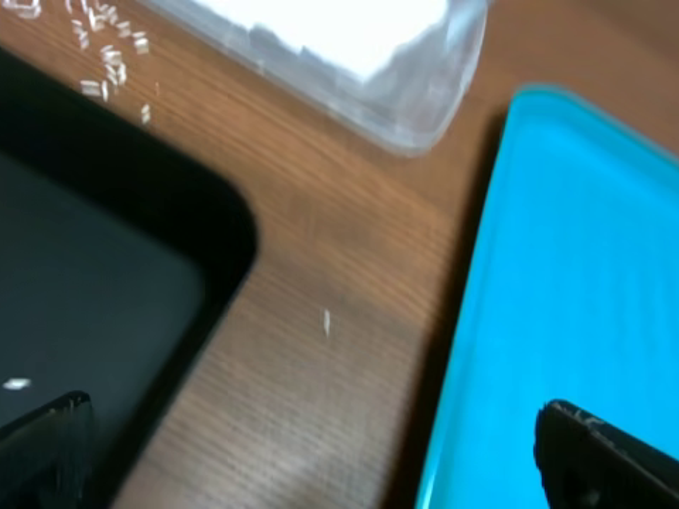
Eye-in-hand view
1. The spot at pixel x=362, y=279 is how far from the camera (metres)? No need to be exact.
Depth: 0.19 m.
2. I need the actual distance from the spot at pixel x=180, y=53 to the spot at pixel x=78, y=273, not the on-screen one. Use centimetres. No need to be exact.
Approximately 12 cm.
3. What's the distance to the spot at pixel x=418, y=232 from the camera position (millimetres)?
About 214 mm.
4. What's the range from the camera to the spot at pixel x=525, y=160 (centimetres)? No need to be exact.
That's 27 cm.
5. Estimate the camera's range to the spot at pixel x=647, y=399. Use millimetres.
It's about 215 mm away.
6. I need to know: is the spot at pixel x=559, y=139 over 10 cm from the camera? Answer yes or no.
yes
